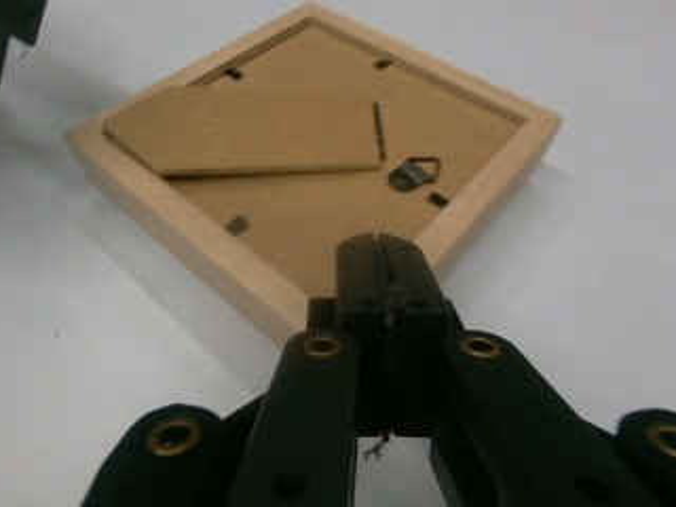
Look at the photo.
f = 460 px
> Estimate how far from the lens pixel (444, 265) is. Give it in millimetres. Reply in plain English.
Depth: 132 mm.
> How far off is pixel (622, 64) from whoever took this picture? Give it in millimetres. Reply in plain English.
Its depth is about 236 mm.
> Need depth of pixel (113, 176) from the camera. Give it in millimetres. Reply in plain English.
It's roughly 139 mm from the lens.
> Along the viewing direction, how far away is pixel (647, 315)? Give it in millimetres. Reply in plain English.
Its depth is about 150 mm.
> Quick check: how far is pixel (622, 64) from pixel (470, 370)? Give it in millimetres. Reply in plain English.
Around 243 mm, point to point.
